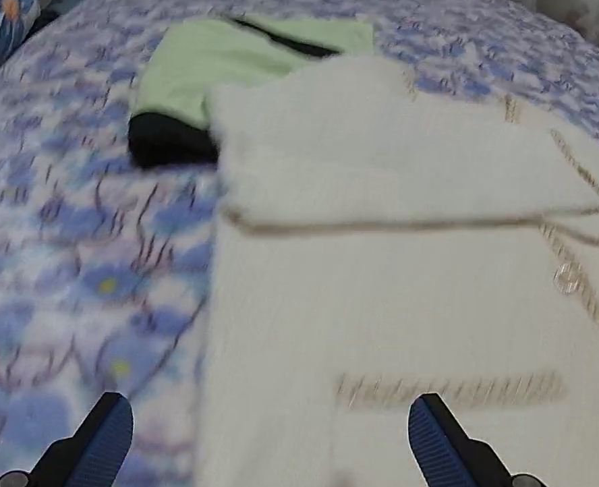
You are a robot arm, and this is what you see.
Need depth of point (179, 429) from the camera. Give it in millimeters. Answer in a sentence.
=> In camera coordinates, point (179, 429) has a depth of 204 mm.
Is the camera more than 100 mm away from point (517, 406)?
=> Yep.
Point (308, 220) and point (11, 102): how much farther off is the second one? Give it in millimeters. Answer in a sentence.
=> How much farther point (11, 102) is than point (308, 220) from the camera: 174 mm.
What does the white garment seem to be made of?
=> Soft knitted fabric
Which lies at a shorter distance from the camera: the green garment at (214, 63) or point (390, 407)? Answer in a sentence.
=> Of the green garment at (214, 63) and point (390, 407), the shallower in depth is point (390, 407).
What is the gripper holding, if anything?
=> The gripper does not appear to be holding anything.
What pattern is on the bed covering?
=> Blue-purple flowers with yellow centers
